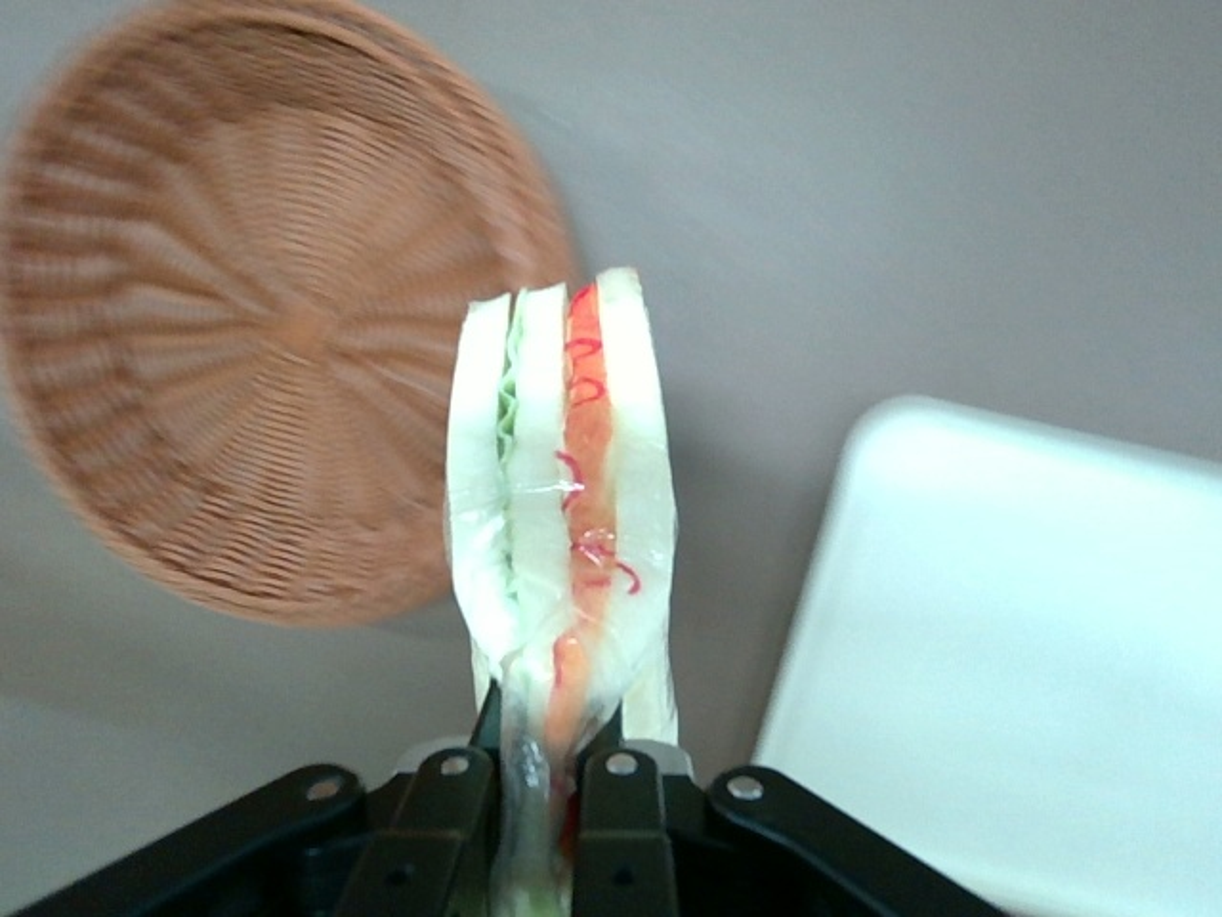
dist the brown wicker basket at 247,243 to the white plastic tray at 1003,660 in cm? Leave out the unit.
45.9

